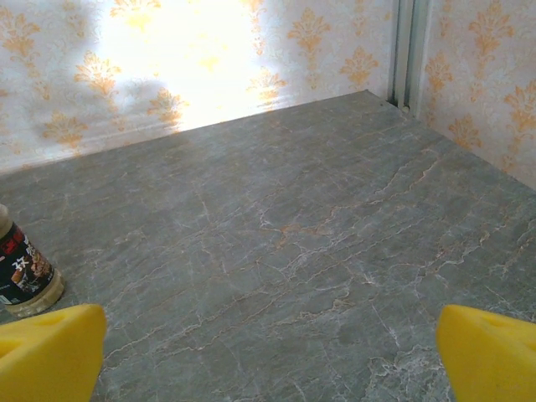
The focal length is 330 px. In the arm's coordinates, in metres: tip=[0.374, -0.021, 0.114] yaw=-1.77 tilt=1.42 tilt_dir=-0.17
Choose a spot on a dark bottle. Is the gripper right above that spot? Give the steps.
Dark bottle: at (21, 277)
Where the gripper would land: below the picture
Gap right in the picture: about -0.183 m
Gap up in the picture: about 0.095 m
Picture right, in the arm's axes = (cos(yaw), sin(yaw)) = (cos(-1.77), sin(-1.77)) = (-0.198, -0.980)
Picture up, in the arm's axes = (-sin(yaw), cos(yaw)) = (0.980, -0.198)
Move = gap right * picture right + gap up * picture up = -0.183 * (-0.198, -0.980) + 0.095 * (0.980, -0.198) = (0.129, 0.161) m
New position = tip + move = (0.374, -0.021) + (0.129, 0.161) = (0.503, 0.140) m
Distance to move = sqrt(0.129^2 + 0.161^2) = 0.206 m
Lined up (within 0.02 m)? 0.206 >= 0.02, so no
